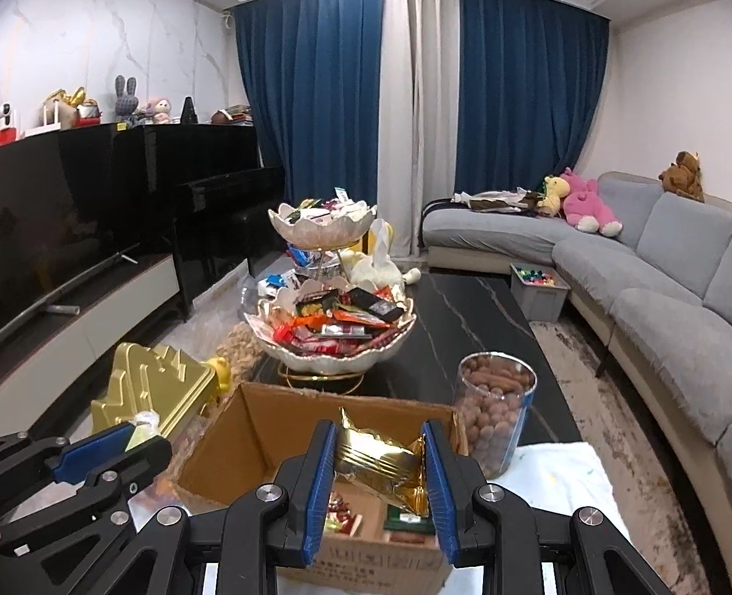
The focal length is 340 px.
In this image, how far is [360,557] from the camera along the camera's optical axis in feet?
0.636

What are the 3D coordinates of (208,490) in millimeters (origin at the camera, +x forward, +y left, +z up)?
(263, 155, -180)

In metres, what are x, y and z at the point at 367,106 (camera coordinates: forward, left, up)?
(2.272, -0.002, 1.439)

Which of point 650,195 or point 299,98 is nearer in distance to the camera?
point 650,195

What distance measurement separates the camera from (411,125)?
2.295 m

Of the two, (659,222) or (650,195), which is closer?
(659,222)

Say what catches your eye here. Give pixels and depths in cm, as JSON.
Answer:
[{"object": "two-tiered snack stand", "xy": [333, 343], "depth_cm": 52.0}]

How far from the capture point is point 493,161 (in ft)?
7.805

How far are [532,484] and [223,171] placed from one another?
2.568 meters

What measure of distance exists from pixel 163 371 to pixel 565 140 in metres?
2.888

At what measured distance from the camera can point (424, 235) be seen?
1.876 metres

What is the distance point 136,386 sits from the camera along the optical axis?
1.080 feet

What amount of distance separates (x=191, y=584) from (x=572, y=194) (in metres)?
2.691

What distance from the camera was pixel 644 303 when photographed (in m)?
0.876

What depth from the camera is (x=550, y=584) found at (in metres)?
0.223

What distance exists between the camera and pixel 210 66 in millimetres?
2098

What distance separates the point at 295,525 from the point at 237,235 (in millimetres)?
2101

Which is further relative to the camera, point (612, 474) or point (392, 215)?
point (392, 215)
